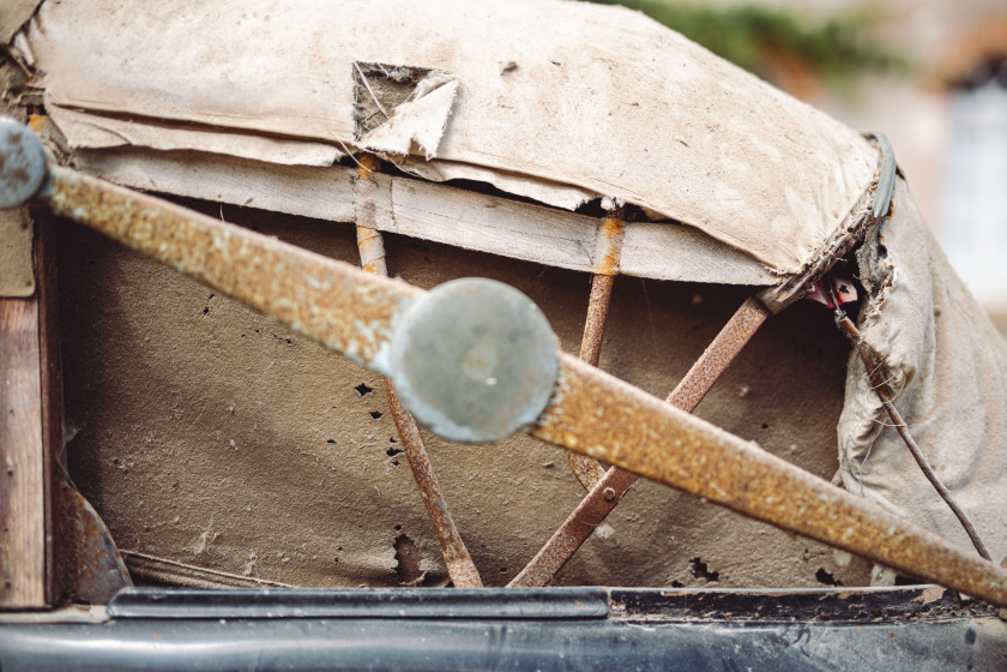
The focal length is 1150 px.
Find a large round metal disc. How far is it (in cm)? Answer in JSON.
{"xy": [475, 360], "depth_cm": 38.2}
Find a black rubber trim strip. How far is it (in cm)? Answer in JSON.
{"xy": [363, 603], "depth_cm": 45.4}
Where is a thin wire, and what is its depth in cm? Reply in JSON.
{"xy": [900, 423], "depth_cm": 51.1}
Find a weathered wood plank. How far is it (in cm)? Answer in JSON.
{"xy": [49, 399], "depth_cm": 47.0}
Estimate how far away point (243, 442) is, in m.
0.52
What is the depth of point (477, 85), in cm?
49.6
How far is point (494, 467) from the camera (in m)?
0.53
